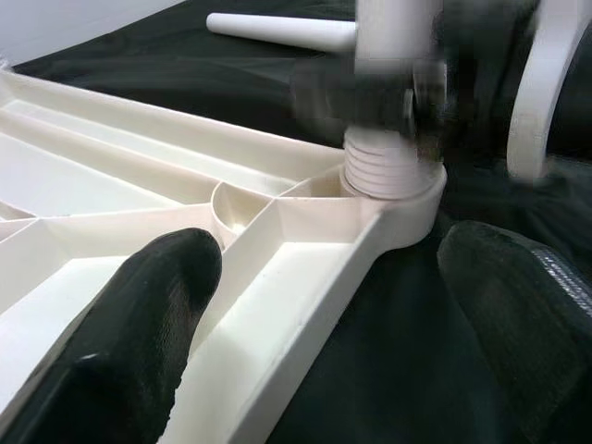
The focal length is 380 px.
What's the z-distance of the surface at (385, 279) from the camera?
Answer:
About 18 centimetres
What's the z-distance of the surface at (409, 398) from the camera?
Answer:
About 13 centimetres
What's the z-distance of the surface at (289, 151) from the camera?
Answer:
About 21 centimetres
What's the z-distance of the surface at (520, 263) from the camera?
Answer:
About 7 centimetres
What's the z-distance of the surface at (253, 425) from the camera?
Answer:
About 11 centimetres
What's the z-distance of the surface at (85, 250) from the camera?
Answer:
About 19 centimetres
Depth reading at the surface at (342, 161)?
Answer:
About 19 centimetres
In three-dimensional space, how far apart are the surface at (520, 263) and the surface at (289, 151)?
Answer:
About 15 centimetres
